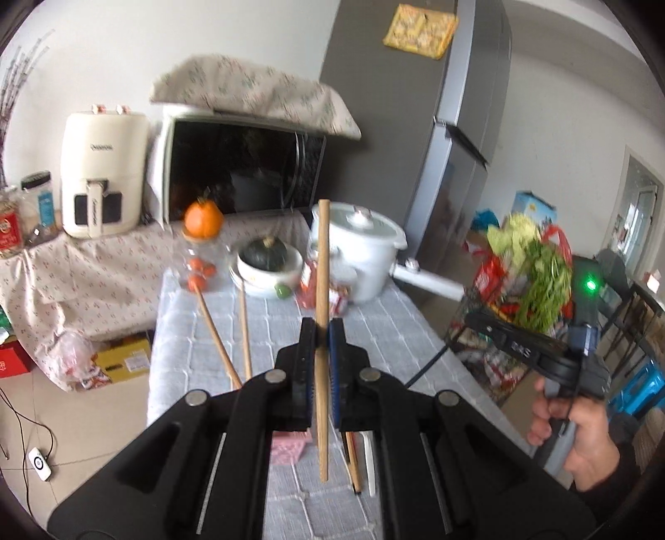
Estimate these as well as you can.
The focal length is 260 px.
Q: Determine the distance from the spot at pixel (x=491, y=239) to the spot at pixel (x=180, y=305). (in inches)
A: 27.2
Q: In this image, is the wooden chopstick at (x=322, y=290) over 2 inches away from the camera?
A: Yes.
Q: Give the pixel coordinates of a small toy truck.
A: Small toy truck not found.
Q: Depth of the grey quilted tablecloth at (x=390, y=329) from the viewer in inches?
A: 22.0
